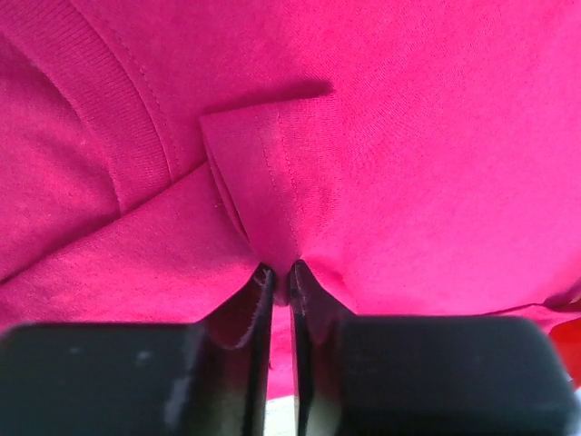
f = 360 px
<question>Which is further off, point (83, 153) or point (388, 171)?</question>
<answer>Point (388, 171).</answer>
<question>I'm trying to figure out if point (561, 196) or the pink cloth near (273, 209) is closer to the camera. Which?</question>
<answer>The closer one is the pink cloth near (273, 209).</answer>
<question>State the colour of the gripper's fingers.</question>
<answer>The gripper's fingers are black.</answer>
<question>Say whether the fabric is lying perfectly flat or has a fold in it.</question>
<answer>It has a fold</answer>
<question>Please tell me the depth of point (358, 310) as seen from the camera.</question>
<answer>I'd say 22.6 cm.</answer>
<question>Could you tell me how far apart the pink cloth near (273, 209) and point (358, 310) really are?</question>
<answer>Somewhere around 12.0 cm.</answer>
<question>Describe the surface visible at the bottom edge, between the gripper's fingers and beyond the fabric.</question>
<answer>A white or pale surface</answer>
